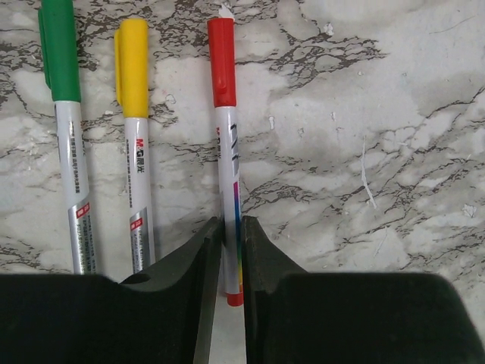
Question: Tell me how much farther the gripper must advance to line up with the green cap near x=56, y=13. I need it in cm. Tell me briefly.
Answer: 4.9cm along the approach axis.

Question: How should I move, left or right, to get my gripper in line with the green cap near x=56, y=13? Tell me briefly.
Answer: It's left for the green cap near x=56, y=13.

